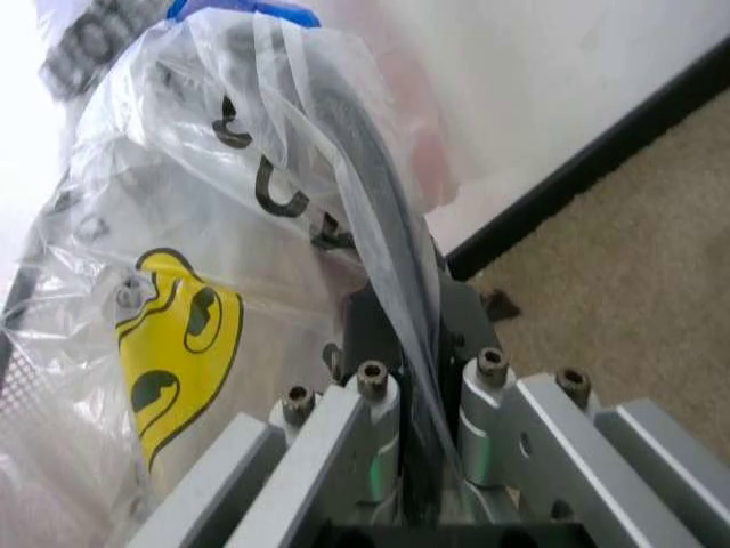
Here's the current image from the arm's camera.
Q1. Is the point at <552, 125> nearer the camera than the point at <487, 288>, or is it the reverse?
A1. Out of the point at <552, 125> and the point at <487, 288>, closest to the camera is the point at <552, 125>.

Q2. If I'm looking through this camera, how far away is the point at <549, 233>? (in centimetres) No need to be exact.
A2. Seen from the camera, the point at <549, 233> lies at a depth of 51 cm.

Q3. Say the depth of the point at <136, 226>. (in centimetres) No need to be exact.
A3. Along the camera's viewing axis, the point at <136, 226> is 15 cm out.

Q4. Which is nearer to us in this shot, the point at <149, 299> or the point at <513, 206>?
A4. Between the point at <149, 299> and the point at <513, 206>, the one more in the foreground is the point at <149, 299>.

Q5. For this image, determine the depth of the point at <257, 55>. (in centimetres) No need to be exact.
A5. The point at <257, 55> has a depth from the camera of 12 cm.

